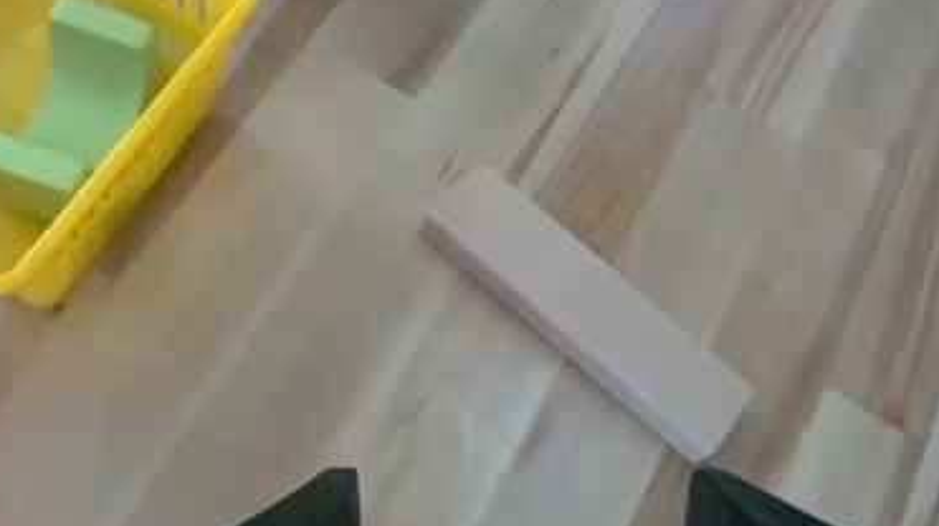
**Question:** To fix the centring error on the wood block at pixel (641, 357), should the camera be rotated right or left?
(1) left
(2) right
**Answer:** (2)

**Question:** Left or right: which direction should I push the wood block at pixel (641, 357) to close its gap with the photo's centre line?
(1) left
(2) right
**Answer:** (1)

